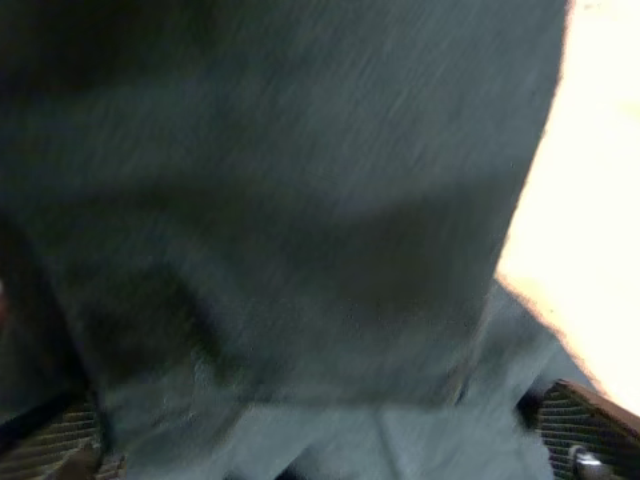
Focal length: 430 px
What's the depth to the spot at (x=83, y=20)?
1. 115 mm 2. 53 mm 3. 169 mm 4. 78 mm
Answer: 4.
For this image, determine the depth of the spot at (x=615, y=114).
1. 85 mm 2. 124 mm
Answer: 2.
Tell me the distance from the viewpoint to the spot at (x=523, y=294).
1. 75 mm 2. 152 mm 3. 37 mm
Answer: 2.
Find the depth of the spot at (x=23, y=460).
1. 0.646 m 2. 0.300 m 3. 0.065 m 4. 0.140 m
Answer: 3.
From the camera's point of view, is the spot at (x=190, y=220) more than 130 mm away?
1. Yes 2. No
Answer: 2.
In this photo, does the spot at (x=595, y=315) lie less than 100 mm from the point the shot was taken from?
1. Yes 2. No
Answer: 2.
